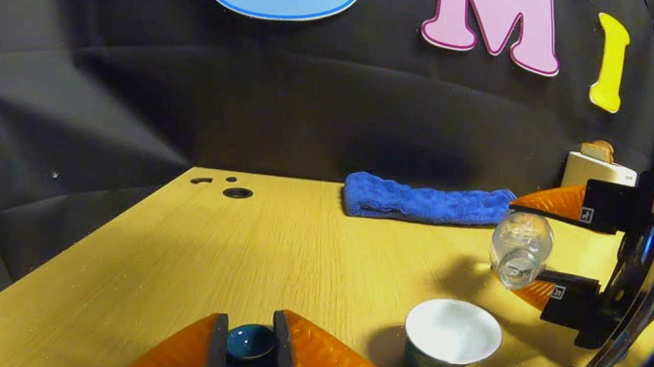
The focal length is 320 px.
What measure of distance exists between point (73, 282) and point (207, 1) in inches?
21.42

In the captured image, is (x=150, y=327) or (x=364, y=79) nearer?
(x=150, y=327)

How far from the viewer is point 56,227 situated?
0.50 meters

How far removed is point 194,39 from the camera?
1.583 ft

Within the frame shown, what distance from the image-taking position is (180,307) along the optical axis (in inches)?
9.07

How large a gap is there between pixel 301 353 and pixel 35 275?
0.29m

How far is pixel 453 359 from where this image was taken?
18.1 cm

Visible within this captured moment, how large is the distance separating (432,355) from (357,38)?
0.53m

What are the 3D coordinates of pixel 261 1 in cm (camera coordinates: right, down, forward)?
(-9.0, -35.6, 44.6)

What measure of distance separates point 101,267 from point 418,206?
49.2 cm

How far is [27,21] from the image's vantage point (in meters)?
0.33

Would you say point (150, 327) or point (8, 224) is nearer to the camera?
point (150, 327)

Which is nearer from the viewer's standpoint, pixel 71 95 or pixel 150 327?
pixel 150 327

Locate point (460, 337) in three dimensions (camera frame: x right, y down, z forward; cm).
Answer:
(11.3, 13.0, 20.0)

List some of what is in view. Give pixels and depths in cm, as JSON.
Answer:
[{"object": "dark teacup lid", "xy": [250, 344], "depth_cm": 12.0}, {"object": "blue towel", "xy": [424, 200], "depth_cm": 57.8}, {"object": "desk", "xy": [165, 275], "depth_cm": 27.3}]

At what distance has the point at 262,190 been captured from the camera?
59.0 cm

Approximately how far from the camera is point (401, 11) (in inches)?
18.74

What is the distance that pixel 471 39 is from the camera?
49.4 cm
